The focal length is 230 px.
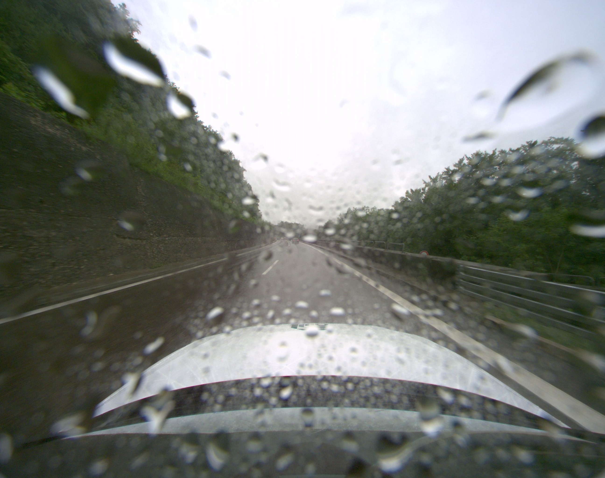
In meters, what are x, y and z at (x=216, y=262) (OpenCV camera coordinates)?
(-5.79, 1.59, 14.54)

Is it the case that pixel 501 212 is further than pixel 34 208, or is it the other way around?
pixel 501 212

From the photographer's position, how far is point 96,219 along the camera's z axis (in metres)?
8.47

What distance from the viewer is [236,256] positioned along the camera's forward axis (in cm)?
1940

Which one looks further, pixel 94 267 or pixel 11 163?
pixel 94 267

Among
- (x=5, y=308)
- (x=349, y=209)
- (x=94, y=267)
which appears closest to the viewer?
(x=5, y=308)

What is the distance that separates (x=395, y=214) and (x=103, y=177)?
33793 millimetres

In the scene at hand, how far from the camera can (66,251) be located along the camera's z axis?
711 cm

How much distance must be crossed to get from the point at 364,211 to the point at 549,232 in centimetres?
4252

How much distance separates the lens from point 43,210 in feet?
22.3

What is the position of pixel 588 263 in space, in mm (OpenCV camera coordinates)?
(19043, 1749, 15327)

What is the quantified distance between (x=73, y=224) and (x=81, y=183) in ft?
5.80

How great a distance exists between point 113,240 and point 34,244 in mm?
2616

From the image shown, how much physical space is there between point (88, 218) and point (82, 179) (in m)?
1.60

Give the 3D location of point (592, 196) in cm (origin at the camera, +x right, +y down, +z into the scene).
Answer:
(2937, -413, 2325)

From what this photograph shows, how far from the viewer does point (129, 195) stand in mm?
10658

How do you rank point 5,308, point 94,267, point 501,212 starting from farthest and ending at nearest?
point 501,212
point 94,267
point 5,308

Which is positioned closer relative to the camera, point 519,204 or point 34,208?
point 34,208

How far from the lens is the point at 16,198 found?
20.4 feet

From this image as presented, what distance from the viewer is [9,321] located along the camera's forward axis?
4264 millimetres

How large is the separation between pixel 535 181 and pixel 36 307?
3234cm

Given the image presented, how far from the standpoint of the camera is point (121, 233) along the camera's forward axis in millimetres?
9526

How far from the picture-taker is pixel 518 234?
1793cm
